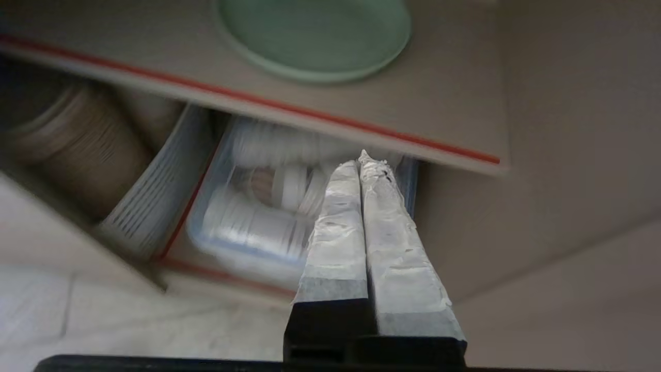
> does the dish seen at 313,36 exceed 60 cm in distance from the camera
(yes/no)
No.
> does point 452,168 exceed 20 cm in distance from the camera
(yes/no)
Yes.
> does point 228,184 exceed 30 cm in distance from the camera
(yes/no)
Yes.
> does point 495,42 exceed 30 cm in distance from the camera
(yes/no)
Yes.
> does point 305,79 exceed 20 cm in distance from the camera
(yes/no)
Yes.
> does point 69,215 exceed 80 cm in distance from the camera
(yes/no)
No.
